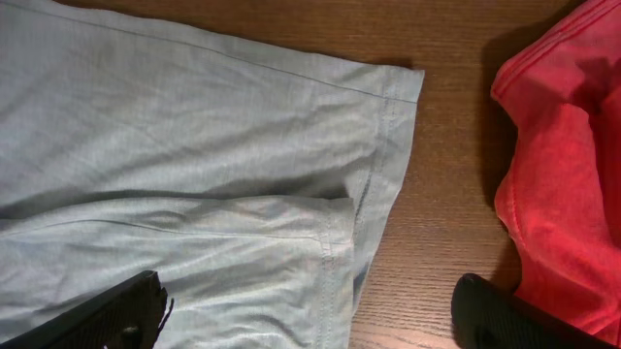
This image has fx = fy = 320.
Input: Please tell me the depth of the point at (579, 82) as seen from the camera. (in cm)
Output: 18.2 centimetres
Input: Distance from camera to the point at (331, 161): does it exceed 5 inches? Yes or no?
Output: yes
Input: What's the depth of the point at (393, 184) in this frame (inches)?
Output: 8.1 inches
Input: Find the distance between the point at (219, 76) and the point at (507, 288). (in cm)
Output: 23.8 centimetres
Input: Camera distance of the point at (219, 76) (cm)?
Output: 20.3 centimetres
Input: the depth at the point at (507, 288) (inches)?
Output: 8.3 inches
